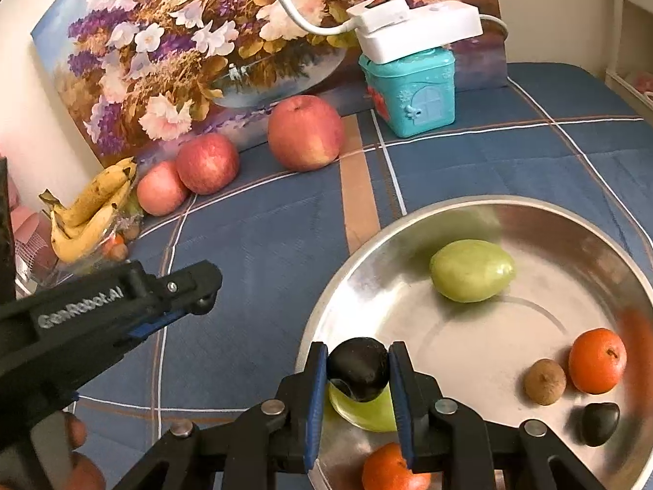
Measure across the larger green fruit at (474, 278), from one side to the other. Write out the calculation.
True size ~ 3.8 cm
Edges: (466, 238), (479, 302)
Size in the image = sqrt((479 - 466)**2 + (302 - 238)**2) = 65 px
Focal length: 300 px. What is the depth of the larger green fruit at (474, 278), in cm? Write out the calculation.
Distance from the camera = focal length * true size / size in the image = 300 * 3.8 / 65 = 17.5 cm
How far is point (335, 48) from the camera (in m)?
0.26
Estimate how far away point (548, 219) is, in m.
0.17
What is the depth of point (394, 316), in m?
0.19
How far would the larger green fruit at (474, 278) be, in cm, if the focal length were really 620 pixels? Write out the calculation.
Distance from the camera = focal length * true size / size in the image = 620 * 3.8 / 65 = 36.2 cm
